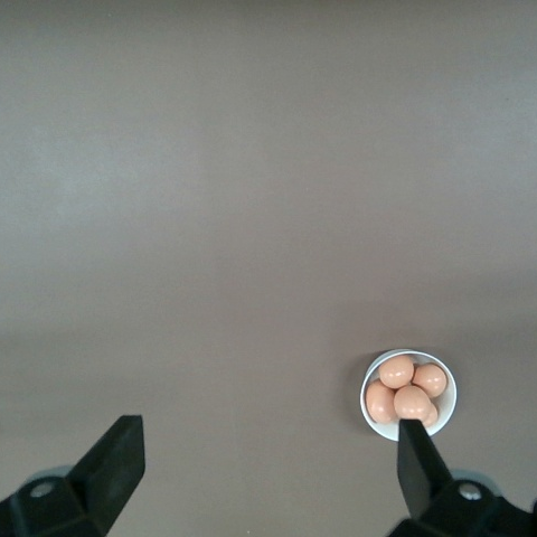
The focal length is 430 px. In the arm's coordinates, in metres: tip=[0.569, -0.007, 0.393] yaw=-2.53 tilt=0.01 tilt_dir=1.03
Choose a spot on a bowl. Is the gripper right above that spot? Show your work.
Bowl: pixel (445, 413)
Going straight down, the gripper lands at: (293, 280)
Error right in the picture ≈ 0.187 m
Error up in the picture ≈ -0.164 m
Picture right, in the arm's axes = (cos(yaw), sin(yaw)) = (cos(-2.53), sin(-2.53)) = (-0.819, -0.574)
Picture up, in the arm's axes = (-sin(yaw), cos(yaw)) = (0.574, -0.819)
Move = error right × picture right + error up × picture up = 0.187 × (-0.819, -0.574) + (-0.164) × (0.574, -0.819) = (-0.247, 0.027) m
Target = tip + move = (0.569, -0.007) + (-0.247, 0.027) = (0.322, 0.020) m
Distance to move = √((-0.247)² + 0.027²) = 0.248 m
Lined up (within 0.02 m)? 0.248 ≥ 0.02, so no
